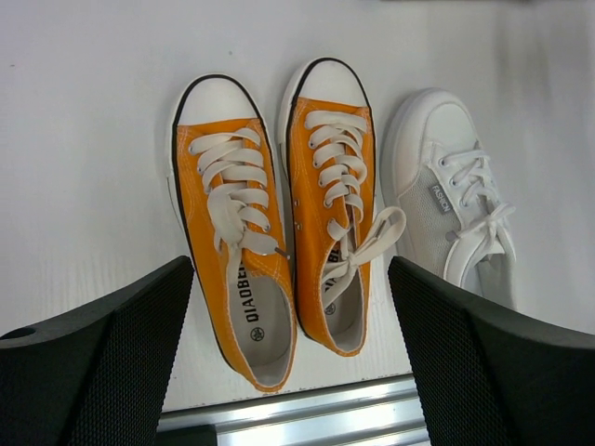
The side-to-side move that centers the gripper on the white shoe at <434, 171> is 12.1 cm to the right.
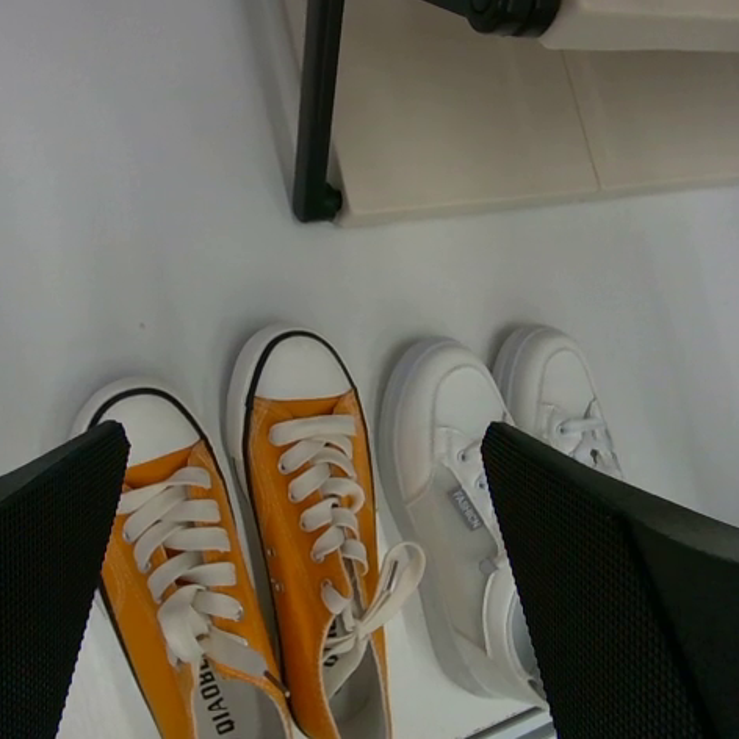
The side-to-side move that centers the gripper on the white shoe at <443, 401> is 8.5 cm to the right.
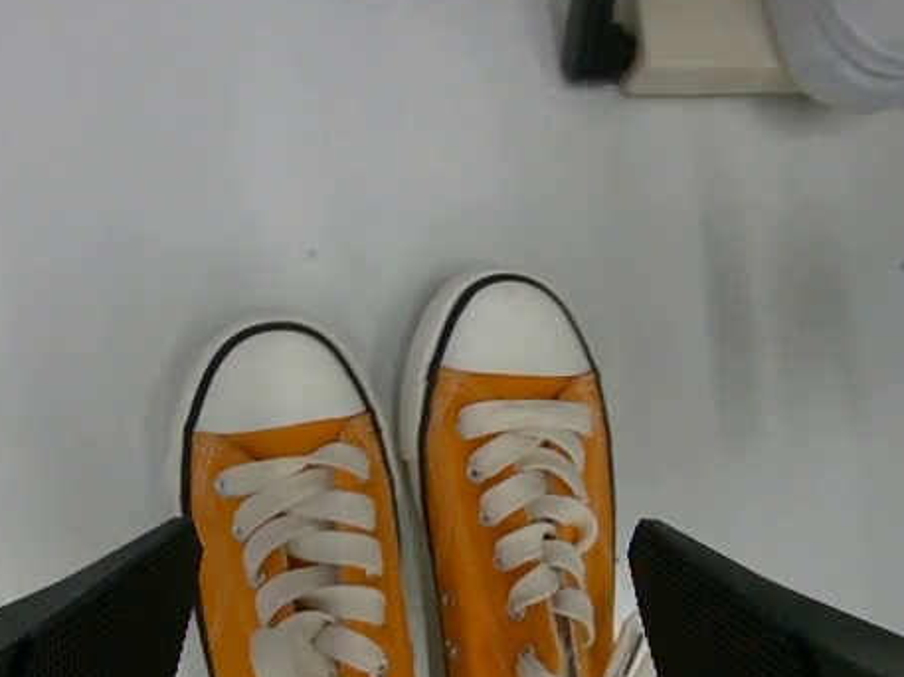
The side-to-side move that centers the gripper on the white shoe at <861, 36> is 19.4 cm to the right.
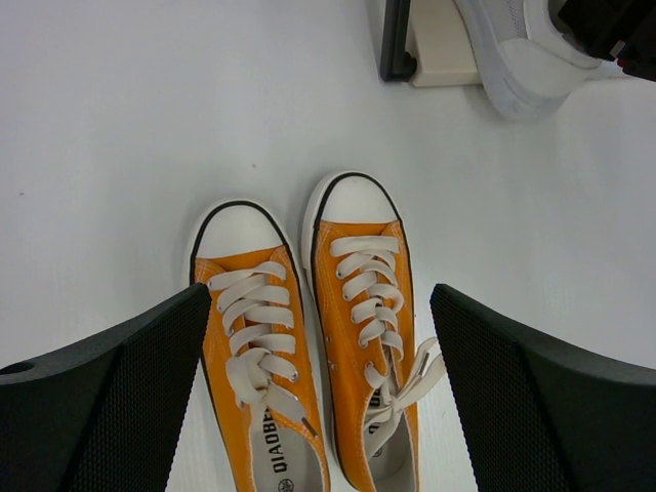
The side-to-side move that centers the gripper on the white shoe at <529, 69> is 17.8 cm to the right.
